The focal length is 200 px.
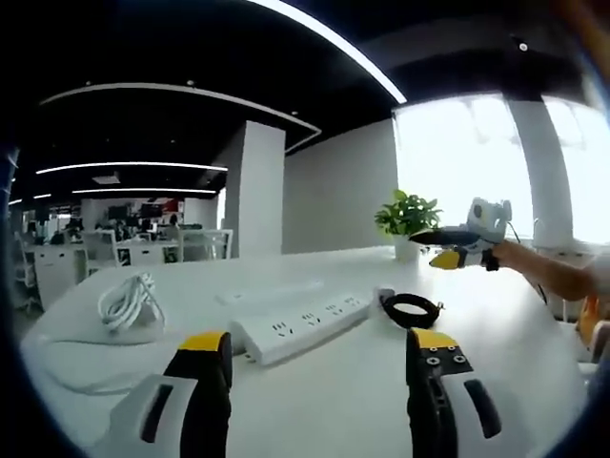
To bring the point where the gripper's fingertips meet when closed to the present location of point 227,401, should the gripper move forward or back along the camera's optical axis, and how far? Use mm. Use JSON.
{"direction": "back", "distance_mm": 72}

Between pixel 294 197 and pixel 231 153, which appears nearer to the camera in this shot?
pixel 231 153

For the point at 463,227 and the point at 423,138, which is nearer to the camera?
the point at 463,227

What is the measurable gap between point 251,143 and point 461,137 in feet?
9.00

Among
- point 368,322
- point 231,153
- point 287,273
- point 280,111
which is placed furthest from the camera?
point 231,153

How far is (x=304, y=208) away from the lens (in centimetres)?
337.8

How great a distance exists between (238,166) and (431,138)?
2554 millimetres

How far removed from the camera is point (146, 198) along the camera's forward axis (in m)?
3.65

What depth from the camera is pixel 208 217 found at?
14.136 ft

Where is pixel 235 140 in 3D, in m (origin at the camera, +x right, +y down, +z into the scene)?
(-1.203, -1.519, 2.663)

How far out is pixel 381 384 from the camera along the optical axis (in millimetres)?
146

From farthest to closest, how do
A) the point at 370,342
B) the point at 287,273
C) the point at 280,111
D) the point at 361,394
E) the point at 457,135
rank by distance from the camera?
1. the point at 280,111
2. the point at 457,135
3. the point at 287,273
4. the point at 370,342
5. the point at 361,394

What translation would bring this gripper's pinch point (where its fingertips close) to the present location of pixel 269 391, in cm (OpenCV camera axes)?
(-3.7, 8.3, 1.4)

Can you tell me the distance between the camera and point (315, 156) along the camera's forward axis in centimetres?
321.1

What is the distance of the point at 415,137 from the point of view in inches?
83.16

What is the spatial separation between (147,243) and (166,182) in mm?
3425

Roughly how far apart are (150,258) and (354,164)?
9.235 ft

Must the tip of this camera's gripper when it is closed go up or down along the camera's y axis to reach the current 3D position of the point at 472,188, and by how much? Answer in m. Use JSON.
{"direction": "up", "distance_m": 0.608}

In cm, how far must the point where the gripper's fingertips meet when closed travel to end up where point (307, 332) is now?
11.2

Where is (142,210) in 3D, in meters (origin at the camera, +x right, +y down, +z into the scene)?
(-4.057, -0.697, 3.441)

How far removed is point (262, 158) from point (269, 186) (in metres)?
0.42

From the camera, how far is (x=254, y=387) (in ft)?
0.46

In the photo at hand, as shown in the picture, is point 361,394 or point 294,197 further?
point 294,197

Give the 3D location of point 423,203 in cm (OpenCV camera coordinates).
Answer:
(54.9, -18.2, 89.7)

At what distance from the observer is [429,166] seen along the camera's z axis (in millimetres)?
2019

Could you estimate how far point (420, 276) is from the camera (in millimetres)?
571

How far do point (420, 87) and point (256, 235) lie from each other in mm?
2951
